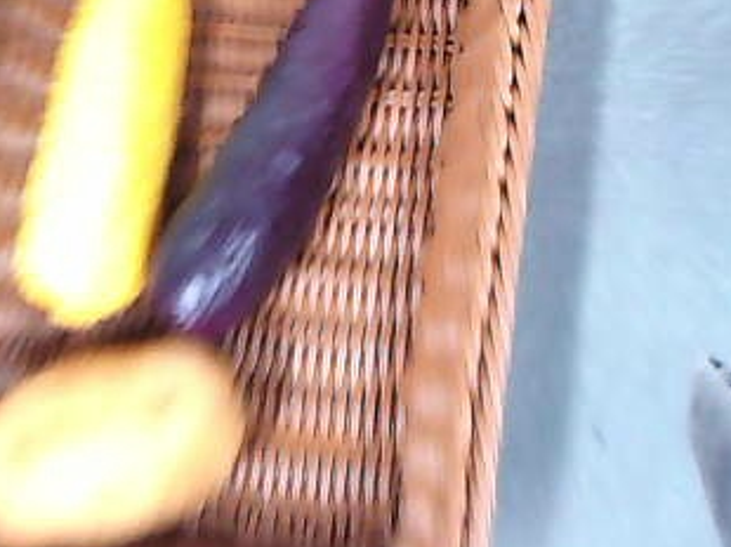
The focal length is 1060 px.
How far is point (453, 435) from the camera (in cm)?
29.7
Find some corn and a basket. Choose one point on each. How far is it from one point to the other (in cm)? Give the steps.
Corn: at (104, 163), depth: about 34.4 cm
Basket: at (498, 86), depth: about 31.1 cm
Offset in the image plane: about 12.5 cm
Depth offset = 34.4 - 31.1 = 3.3 cm
Distance = sqrt(offset in the image plane^2 + depth offset^2) = sqrt(12.5^2 + 3.3^2) = 12.9 cm
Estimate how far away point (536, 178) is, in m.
0.38
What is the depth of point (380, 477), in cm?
36.0
